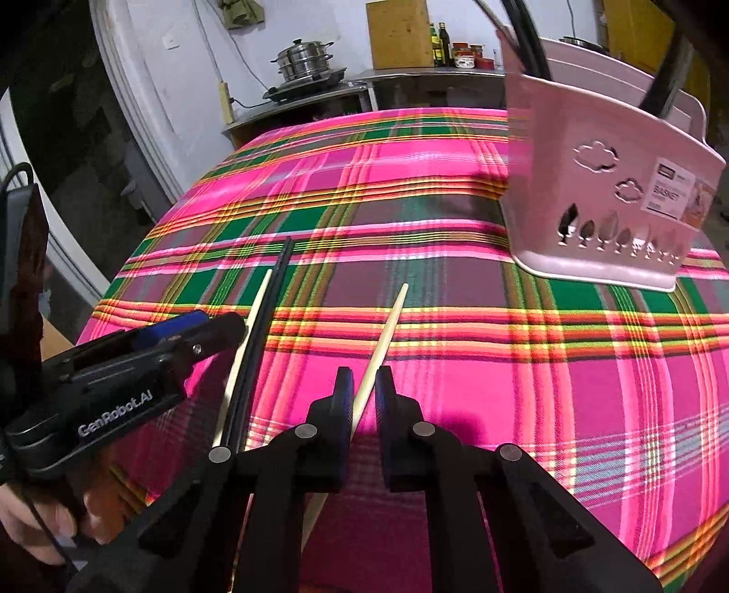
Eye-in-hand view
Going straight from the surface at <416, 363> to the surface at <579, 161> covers 0.127 metres.
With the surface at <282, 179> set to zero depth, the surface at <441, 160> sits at -0.052 metres.
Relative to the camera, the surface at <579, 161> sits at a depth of 0.087 metres.
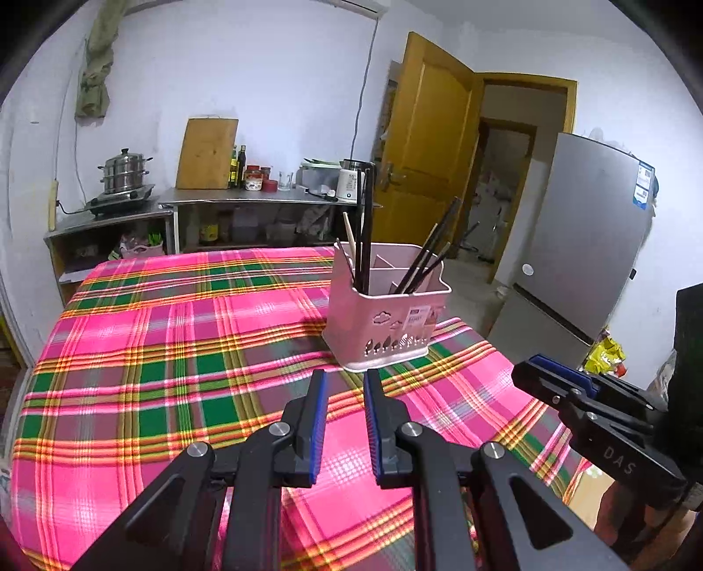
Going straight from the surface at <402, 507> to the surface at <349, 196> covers 1.419 metres.
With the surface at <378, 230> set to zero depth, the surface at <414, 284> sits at -1.368 metres.
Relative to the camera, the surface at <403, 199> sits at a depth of 1.644 metres.
